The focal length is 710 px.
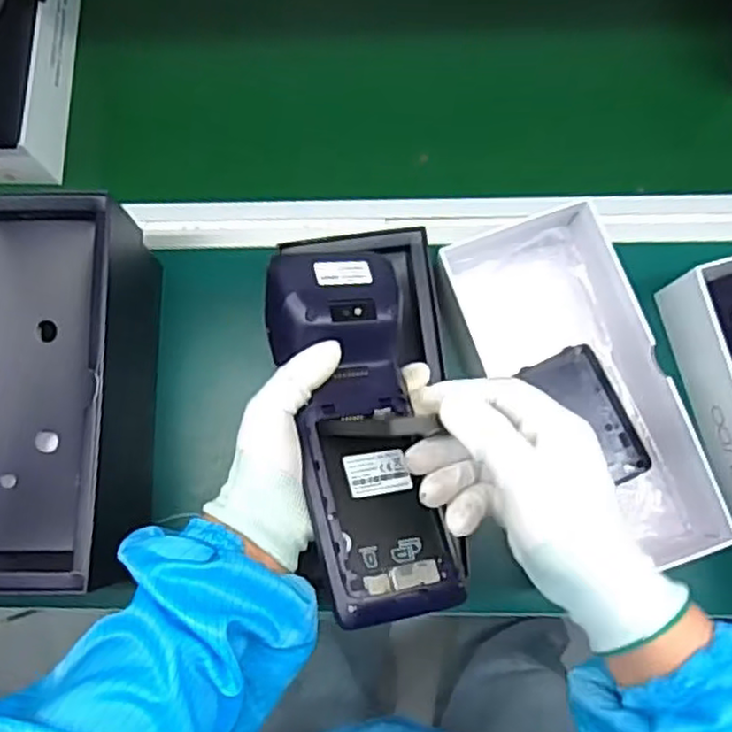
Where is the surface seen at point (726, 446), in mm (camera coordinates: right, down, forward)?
(264, 60, 539)

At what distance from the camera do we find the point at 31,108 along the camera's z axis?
1.804ft

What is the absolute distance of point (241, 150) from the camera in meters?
0.85

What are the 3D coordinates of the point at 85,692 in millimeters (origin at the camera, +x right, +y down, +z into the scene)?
(-134, 156, 328)

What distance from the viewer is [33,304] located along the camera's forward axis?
0.48 m

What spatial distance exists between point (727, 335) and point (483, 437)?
0.28m

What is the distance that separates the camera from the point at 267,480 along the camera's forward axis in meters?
0.40

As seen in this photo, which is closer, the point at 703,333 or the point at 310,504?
the point at 310,504

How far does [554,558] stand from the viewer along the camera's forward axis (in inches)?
12.92

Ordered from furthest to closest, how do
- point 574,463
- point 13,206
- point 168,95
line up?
point 168,95
point 13,206
point 574,463

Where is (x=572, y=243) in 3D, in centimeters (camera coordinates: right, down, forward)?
(16.1, -9.5, 57.2)

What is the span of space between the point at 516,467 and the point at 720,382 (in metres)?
0.26

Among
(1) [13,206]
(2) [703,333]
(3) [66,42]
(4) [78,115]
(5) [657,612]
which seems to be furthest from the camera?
(4) [78,115]

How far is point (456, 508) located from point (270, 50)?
2.115ft

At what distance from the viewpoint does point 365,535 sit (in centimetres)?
40.3

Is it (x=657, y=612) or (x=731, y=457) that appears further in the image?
(x=731, y=457)

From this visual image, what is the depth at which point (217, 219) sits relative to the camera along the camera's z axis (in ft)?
2.01

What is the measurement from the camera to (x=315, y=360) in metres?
0.41

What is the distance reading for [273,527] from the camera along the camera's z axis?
401mm

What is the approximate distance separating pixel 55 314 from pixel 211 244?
0.16 metres

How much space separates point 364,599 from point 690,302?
0.33 m

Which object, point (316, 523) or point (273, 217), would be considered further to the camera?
point (273, 217)

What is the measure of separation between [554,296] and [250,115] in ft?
1.50
